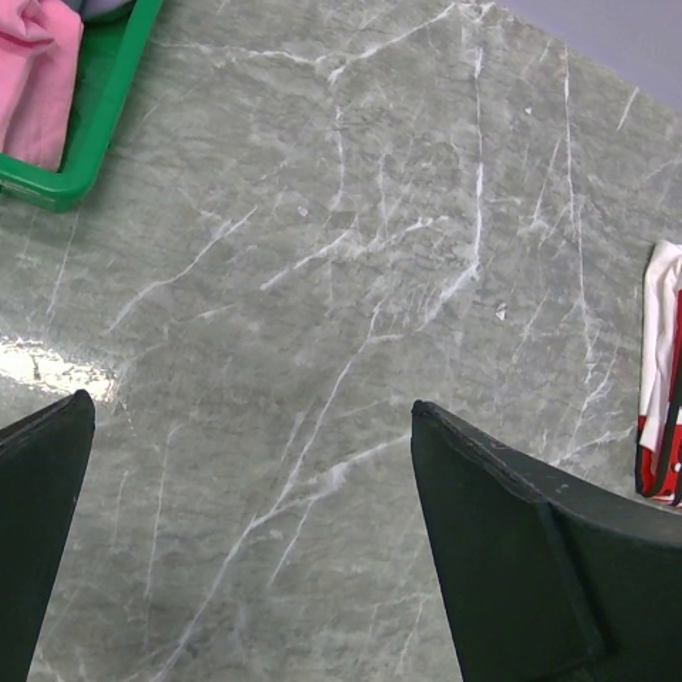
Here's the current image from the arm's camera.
end effector approach distance the green tray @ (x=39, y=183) (cm)	14.9
